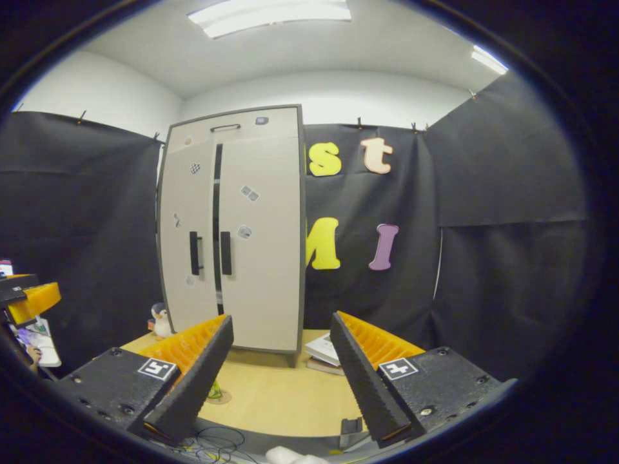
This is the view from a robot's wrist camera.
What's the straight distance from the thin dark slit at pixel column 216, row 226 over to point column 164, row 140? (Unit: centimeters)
139.4 cm
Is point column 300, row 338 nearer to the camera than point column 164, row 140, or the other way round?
point column 300, row 338
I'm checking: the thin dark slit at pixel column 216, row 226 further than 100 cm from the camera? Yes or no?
no
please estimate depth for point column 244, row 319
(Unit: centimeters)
59.4 cm
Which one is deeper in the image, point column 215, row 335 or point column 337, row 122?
point column 337, row 122
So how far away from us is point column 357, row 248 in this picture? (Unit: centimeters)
110.0 cm
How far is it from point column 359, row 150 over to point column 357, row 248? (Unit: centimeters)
64.7 cm
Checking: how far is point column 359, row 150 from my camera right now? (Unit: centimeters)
112.1 cm
